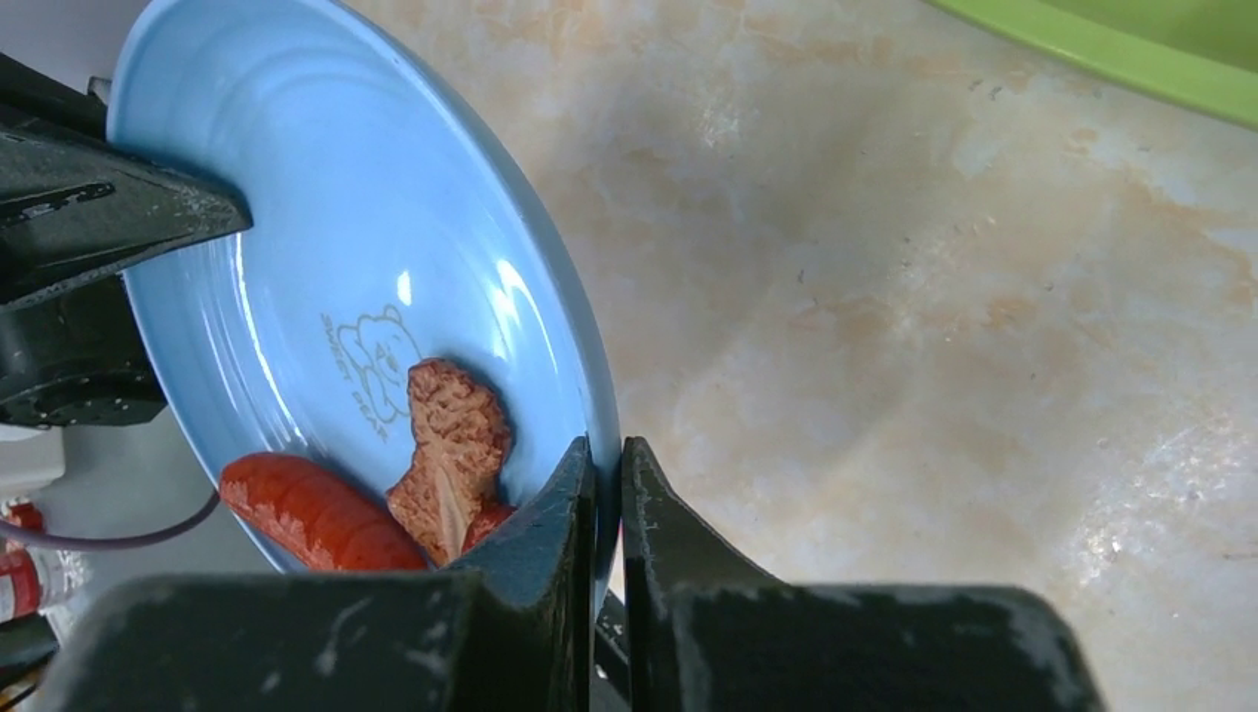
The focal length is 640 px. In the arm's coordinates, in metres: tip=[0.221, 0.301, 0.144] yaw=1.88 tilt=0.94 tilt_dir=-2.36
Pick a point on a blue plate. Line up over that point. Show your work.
Blue plate: at (399, 263)
Where the gripper would land: (785, 393)
Offset right in the picture: about -0.064 m
Offset up in the picture: about 0.045 m
Picture right, in the arm's axes = (cos(yaw), sin(yaw)) = (cos(1.88), sin(1.88)) = (-0.304, 0.953)
Picture up, in the arm's axes = (-sin(yaw), cos(yaw)) = (-0.953, -0.304)
Move = offset right * picture right + offset up * picture up = -0.064 * (-0.304, 0.953) + 0.045 * (-0.953, -0.304) = (-0.023, -0.075) m
New position = tip + move = (0.221, 0.301) + (-0.023, -0.075) = (0.198, 0.226) m
Distance to move = sqrt((-0.023)^2 + (-0.075)^2) = 0.078 m
Lined up before the move (within 0.02 m)? 0.078 >= 0.02, so no
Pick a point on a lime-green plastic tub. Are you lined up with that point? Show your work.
Lime-green plastic tub: at (1163, 55)
Where the gripper would land: (785, 393)
Offset right in the picture: about 0.104 m
Offset up in the picture: about 0.084 m
Picture right, in the arm's axes = (cos(yaw), sin(yaw)) = (cos(1.88), sin(1.88)) = (-0.304, 0.953)
Picture up, in the arm's axes = (-sin(yaw), cos(yaw)) = (-0.953, -0.304)
Move = offset right * picture right + offset up * picture up = 0.104 * (-0.304, 0.953) + 0.084 * (-0.953, -0.304) = (-0.112, 0.074) m
New position = tip + move = (0.221, 0.301) + (-0.112, 0.074) = (0.109, 0.375) m
Distance to move = sqrt((-0.112)^2 + 0.074^2) = 0.134 m
Lined up (within 0.02 m)? 0.134 >= 0.02, so no
